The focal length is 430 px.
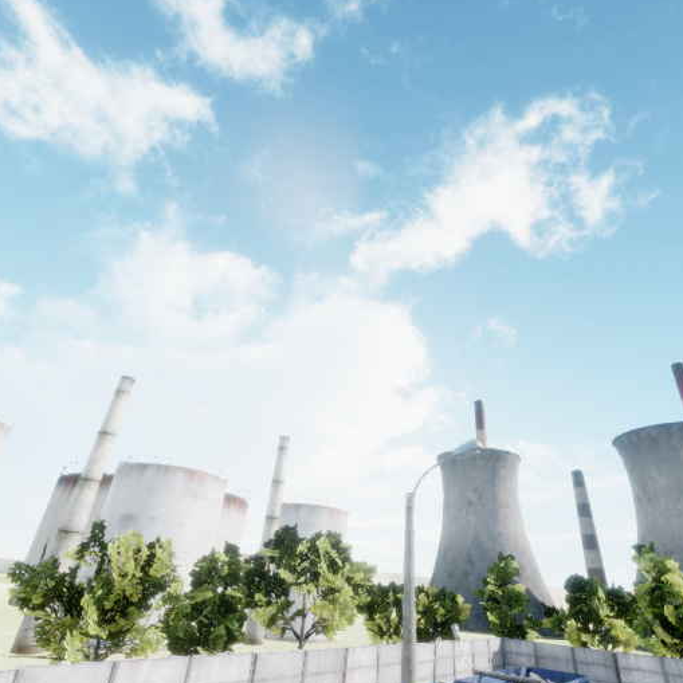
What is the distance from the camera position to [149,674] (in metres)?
15.3

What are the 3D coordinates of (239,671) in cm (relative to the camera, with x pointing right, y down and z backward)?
(-411, 1357, -1779)

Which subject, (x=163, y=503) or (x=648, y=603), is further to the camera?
(x=163, y=503)

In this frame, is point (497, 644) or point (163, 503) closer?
point (497, 644)

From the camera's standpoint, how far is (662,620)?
30.0m

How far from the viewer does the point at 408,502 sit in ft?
42.7

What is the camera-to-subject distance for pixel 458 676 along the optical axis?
29516 mm

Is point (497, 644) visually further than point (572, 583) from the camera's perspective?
No

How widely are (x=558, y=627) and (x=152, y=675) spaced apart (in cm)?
3691

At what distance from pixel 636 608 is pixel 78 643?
41.2m

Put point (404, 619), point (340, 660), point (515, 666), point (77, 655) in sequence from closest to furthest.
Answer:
point (404, 619), point (77, 655), point (340, 660), point (515, 666)

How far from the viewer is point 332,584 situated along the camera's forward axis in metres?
26.5

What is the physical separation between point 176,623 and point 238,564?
5858 mm

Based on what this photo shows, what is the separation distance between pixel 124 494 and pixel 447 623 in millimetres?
36077

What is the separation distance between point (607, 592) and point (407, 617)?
3679cm

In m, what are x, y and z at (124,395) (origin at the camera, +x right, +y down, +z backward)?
(-23.96, 6.21, -48.74)

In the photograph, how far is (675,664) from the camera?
28637 mm

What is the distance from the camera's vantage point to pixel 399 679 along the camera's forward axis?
81.7ft

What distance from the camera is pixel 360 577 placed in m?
27.1

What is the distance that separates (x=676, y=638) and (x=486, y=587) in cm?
1444

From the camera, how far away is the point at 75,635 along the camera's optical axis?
1715 centimetres

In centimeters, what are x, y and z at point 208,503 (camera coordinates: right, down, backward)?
(-1546, 1937, -5130)

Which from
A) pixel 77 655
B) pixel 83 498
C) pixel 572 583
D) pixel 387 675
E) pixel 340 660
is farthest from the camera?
pixel 83 498
